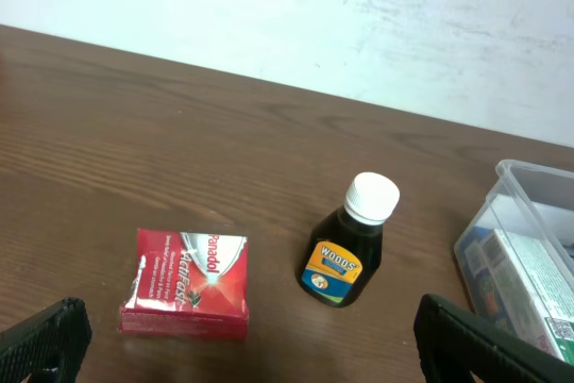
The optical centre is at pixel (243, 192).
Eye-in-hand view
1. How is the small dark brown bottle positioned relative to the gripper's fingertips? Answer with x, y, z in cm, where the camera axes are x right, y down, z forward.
(7.0, 1.6, 14.9)
